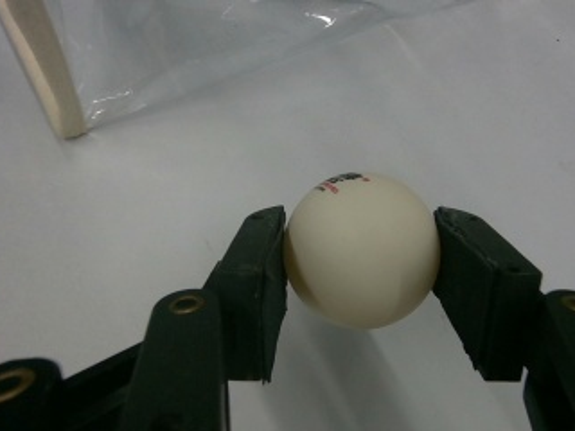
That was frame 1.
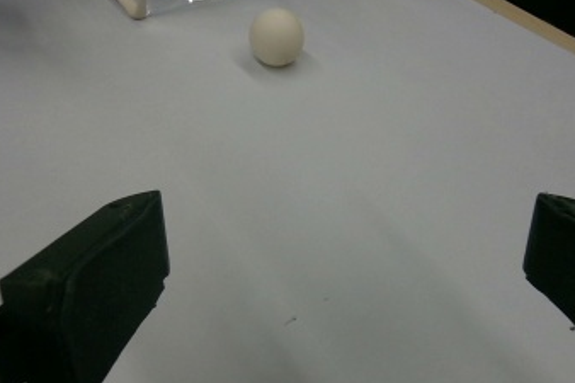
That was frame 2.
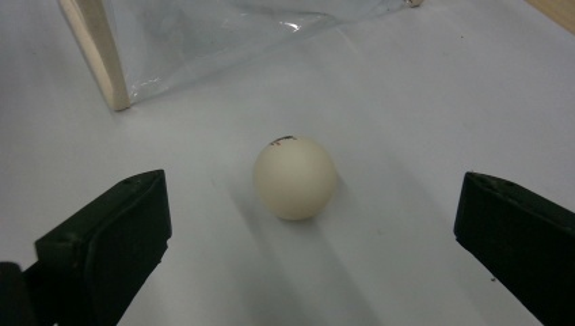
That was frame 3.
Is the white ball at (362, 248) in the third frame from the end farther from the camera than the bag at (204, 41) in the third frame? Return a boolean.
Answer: false
